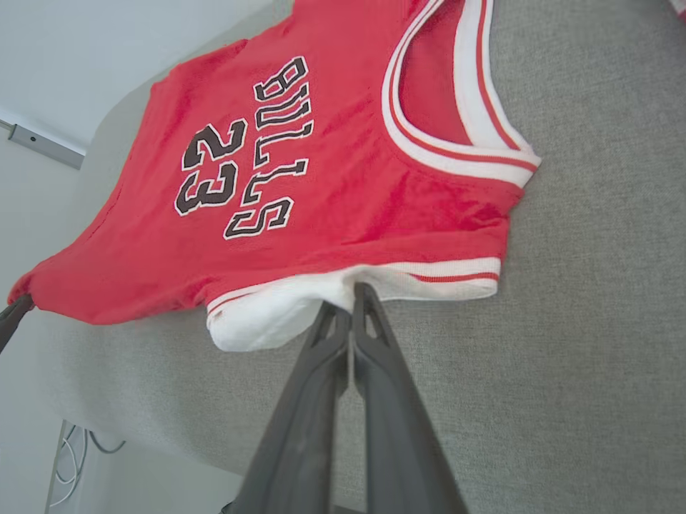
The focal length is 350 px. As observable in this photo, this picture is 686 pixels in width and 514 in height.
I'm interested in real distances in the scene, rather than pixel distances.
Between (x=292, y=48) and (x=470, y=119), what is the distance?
178 millimetres

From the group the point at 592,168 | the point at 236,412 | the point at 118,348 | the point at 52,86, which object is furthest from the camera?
the point at 52,86

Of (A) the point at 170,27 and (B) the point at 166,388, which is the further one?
(A) the point at 170,27

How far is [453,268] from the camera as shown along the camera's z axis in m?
0.165

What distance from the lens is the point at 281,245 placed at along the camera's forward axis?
0.785ft

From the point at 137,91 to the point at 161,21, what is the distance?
162mm

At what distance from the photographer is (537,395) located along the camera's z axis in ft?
0.510

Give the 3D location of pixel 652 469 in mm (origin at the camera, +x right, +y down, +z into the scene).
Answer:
(129, 89, 134)

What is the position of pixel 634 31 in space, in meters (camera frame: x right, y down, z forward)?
(0.145, -0.113, 0.159)

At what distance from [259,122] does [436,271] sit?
202mm

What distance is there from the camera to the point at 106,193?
0.449 metres

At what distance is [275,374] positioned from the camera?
0.240 metres

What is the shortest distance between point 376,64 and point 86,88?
806 millimetres

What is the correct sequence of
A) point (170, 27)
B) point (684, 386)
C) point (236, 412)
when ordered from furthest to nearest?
point (170, 27) → point (236, 412) → point (684, 386)

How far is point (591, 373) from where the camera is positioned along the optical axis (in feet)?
0.477

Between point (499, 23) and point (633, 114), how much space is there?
99 millimetres

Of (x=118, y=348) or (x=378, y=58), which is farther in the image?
(x=118, y=348)

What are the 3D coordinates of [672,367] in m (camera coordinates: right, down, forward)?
(0.135, 0.045, 0.132)

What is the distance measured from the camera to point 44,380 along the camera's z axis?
45.9cm

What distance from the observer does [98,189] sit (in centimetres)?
47.6

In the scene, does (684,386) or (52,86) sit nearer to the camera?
(684,386)

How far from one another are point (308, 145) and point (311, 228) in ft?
0.210

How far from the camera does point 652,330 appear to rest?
0.447ft
